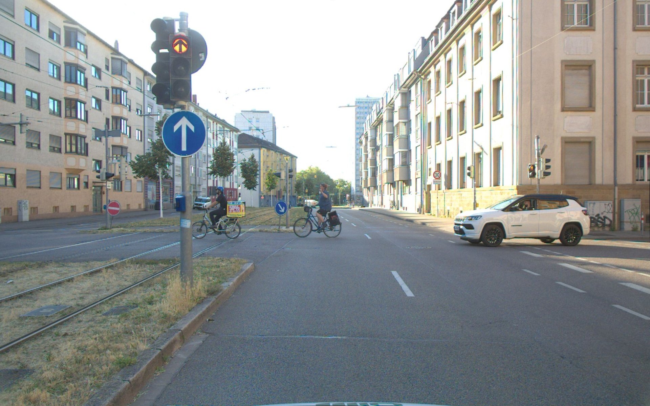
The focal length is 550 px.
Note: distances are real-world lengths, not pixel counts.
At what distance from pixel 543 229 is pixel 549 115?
9365 millimetres

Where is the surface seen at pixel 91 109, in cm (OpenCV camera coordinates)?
(-2168, -781, 4971)

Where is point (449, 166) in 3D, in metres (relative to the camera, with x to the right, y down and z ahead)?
(8.37, -2.23, 38.44)

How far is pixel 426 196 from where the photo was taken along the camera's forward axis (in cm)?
4530

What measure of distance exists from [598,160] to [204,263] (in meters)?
20.6

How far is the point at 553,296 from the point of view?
8.76 metres

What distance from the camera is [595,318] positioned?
7256 mm

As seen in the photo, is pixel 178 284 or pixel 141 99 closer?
pixel 178 284

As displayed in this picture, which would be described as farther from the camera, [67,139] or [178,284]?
[67,139]

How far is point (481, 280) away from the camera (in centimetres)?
1038

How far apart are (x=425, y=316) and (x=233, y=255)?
765 cm

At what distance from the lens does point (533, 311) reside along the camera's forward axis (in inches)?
299

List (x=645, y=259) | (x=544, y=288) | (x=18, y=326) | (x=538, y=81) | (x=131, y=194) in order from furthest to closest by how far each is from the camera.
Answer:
(x=131, y=194) → (x=538, y=81) → (x=645, y=259) → (x=544, y=288) → (x=18, y=326)

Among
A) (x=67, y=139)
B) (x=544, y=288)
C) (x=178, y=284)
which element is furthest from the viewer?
(x=67, y=139)

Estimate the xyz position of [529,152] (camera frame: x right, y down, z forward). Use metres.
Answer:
(9.23, -2.09, 25.25)

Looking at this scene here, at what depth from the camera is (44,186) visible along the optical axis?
41223 mm

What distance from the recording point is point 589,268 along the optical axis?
40.2ft

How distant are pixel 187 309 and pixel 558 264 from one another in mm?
9323

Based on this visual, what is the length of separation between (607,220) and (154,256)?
20350mm

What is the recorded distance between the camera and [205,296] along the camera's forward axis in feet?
24.6

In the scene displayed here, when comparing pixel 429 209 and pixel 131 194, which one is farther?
pixel 131 194

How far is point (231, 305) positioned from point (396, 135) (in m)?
50.3

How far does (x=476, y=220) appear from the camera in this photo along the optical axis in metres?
17.7
